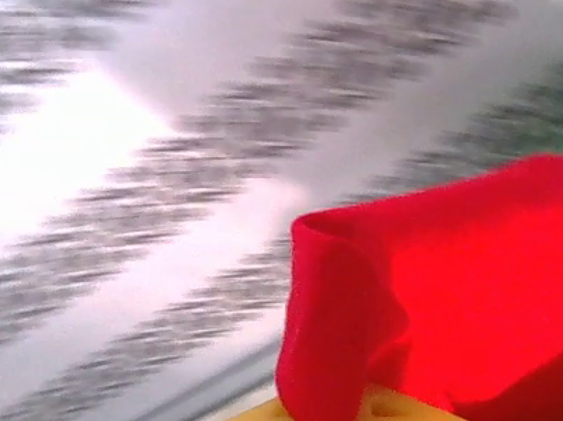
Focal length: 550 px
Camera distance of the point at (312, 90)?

around 13.1 inches

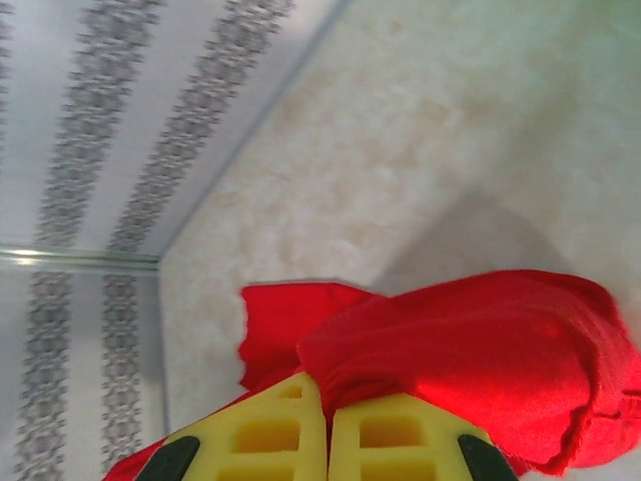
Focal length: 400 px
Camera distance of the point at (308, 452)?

around 2.3 inches

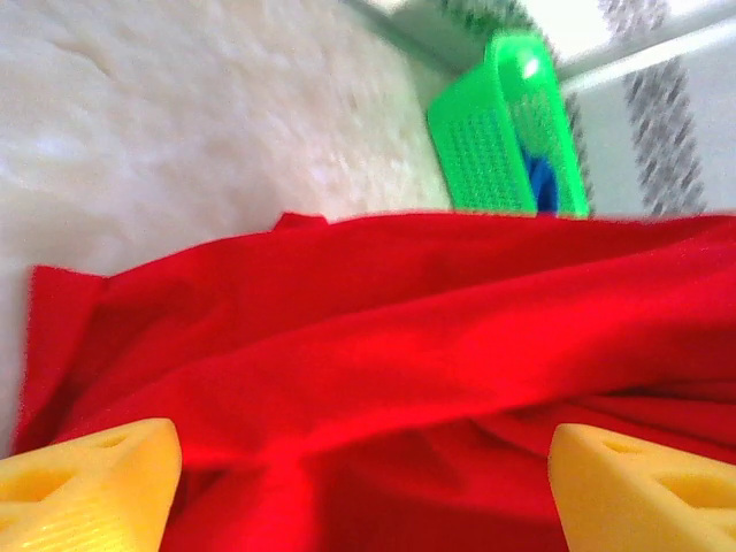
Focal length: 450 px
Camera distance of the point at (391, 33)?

around 19.2 inches

